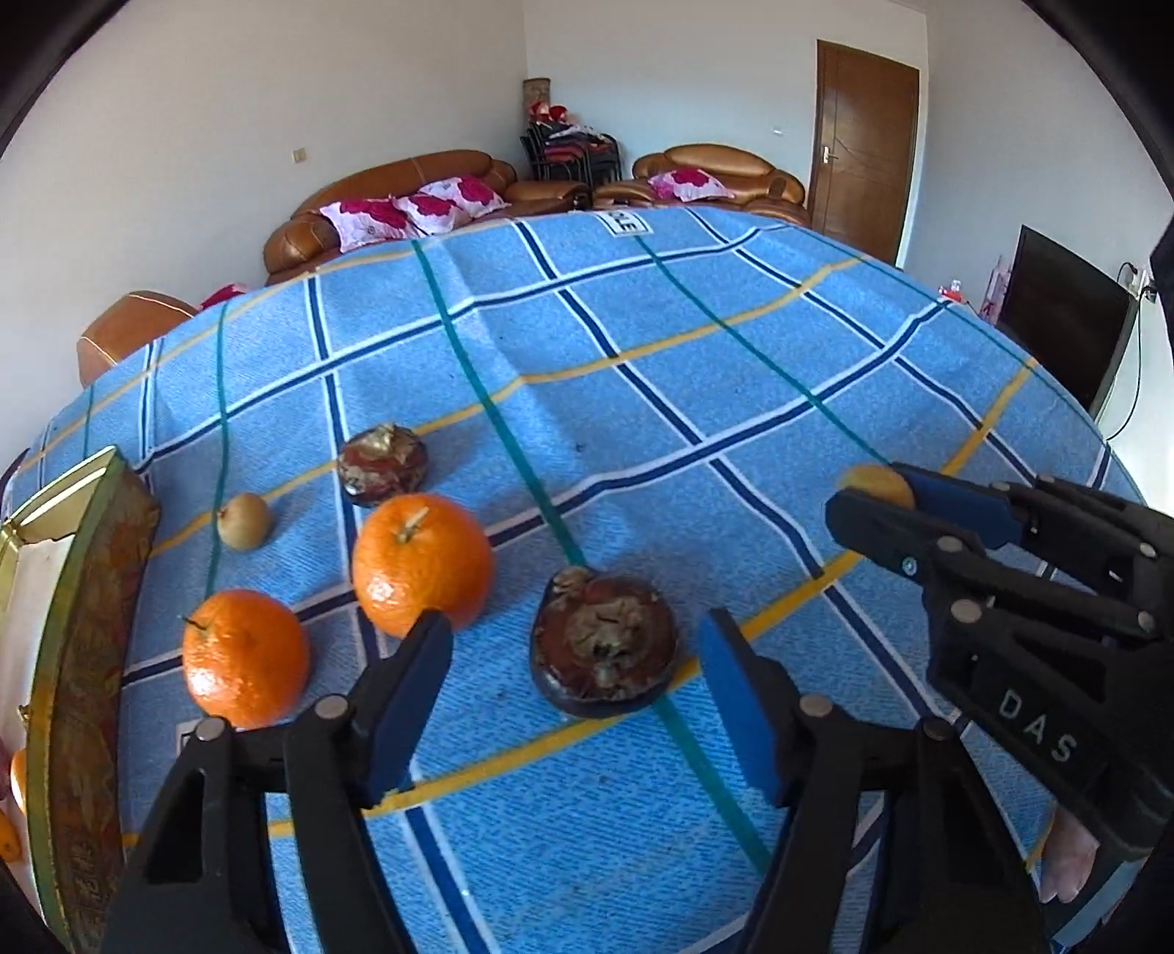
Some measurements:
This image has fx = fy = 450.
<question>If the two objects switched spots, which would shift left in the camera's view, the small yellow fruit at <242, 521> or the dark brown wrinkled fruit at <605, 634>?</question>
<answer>the dark brown wrinkled fruit</answer>
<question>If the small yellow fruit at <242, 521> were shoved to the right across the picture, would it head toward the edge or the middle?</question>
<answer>the middle</answer>
